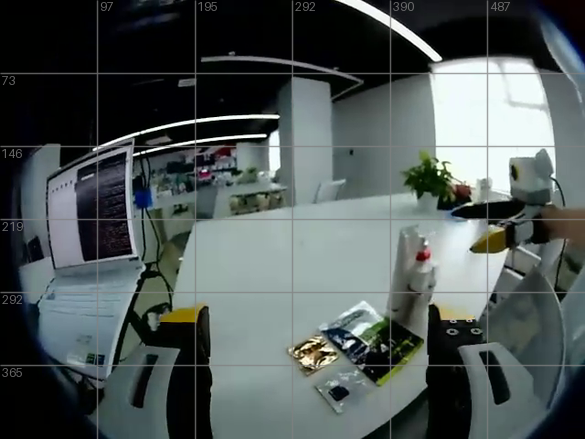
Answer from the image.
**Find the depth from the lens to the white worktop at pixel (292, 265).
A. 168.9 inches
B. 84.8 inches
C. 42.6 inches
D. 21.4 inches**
D

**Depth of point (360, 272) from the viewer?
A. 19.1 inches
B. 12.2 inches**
A

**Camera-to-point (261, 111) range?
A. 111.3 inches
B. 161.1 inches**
B

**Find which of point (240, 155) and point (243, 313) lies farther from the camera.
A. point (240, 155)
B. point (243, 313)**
A

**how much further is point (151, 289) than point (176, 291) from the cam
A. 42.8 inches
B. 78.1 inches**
A

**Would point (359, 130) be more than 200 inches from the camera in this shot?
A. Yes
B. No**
B

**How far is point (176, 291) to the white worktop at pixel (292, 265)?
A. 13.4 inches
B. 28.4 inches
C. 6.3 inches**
A

